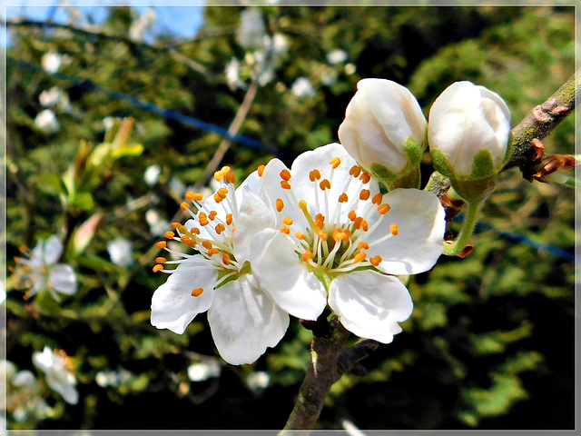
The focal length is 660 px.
The blossom cluster located at x=328, y=223 — real length? In inches, please.
=> 2.1 in
The white blossom located at x=221, y=274 — real length? In inches, please.
=> 1.0 in
Is the plum blossom located at x=344, y=242's width bigger than 0.5 in?
=> Yes
What is the depth value of the plum blossom located at x=344, y=242? In inches, please.
=> 3.4 in
What's the depth to the blossom cluster located at x=328, y=223? In inches, please.
=> 3.5 in
